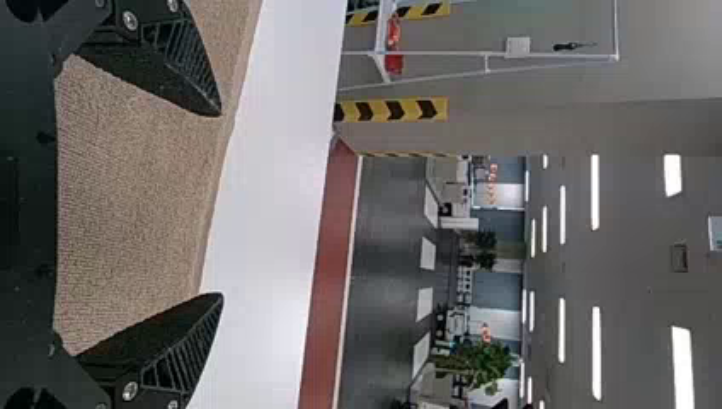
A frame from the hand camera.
**Straight-line distance, the spot at (509, 67) to the spot at (366, 358) in m? Reply in plain English.**
The distance is about 2.98 m.

**If you measured straight from the spot at (675, 24) to the spot at (479, 118) with a ruler, what would you get in m? Reply in plain English.**
That's roughly 1.00 m.

**Work out how far the spot at (569, 19) is from the camera's viewpoint. Use m. Reply in plain English.**
Depth: 1.96 m.

**At what distance from the camera does the spot at (366, 358) appear in m? Reply in plain English.**
Around 3.70 m.

**How far off is the spot at (675, 24) from whoever took this picture in m? Reply in plain English.**
It's 1.79 m away.

**From this vantage point, how far off is the spot at (373, 38) in m? Reply in plain English.**
Its depth is about 2.27 m.

**So how far away from us is the spot at (332, 341) in this picture in m? Reply in plain English.**
2.85 m.

**Find the real distance, not the image one, between the spot at (332, 341) and the spot at (569, 19). Use m. Reply in plain English.**
Best guess: 2.61 m.

